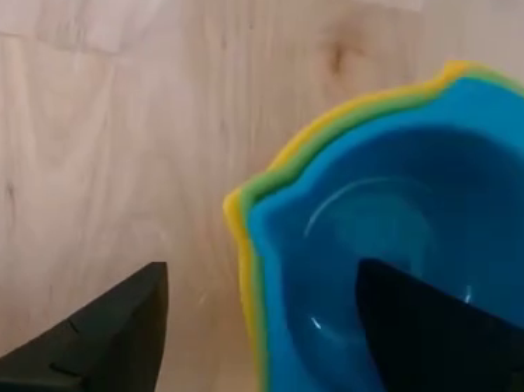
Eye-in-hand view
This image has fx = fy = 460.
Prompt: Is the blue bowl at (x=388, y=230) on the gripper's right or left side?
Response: right

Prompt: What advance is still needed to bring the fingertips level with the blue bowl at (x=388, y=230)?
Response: 0.013 m

